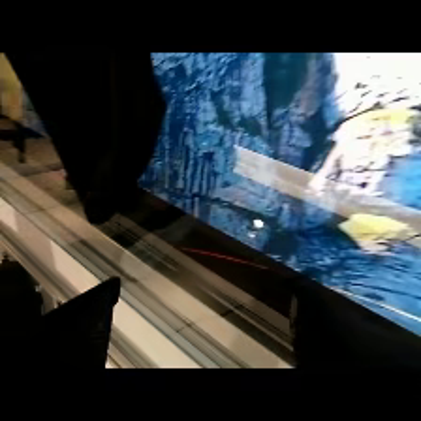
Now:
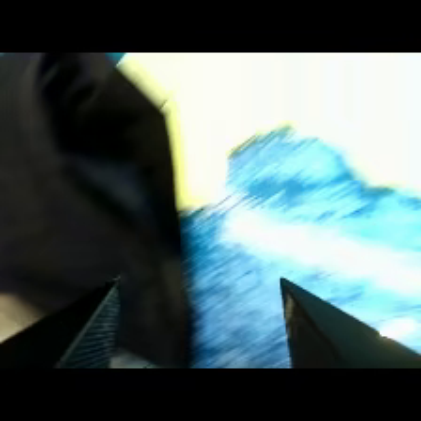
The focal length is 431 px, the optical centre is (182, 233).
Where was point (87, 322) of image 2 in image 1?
on the gripper
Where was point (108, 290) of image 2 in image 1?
on the gripper
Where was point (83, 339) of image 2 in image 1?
on the gripper
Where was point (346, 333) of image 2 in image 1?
on the gripper
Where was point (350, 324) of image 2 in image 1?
on the gripper
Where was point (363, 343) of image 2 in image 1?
on the gripper
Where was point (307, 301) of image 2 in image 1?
on the gripper
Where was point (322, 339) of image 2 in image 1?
on the gripper
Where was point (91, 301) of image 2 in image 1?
on the gripper
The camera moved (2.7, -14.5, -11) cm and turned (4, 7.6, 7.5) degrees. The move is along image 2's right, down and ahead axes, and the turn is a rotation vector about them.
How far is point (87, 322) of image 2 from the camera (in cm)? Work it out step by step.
In image 1: it moves with the camera, so can't triangulate
Estimated depth: about 12.7 cm
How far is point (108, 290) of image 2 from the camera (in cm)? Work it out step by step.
In image 1: it moves with the camera, so can't triangulate
Estimated depth: about 14.8 cm
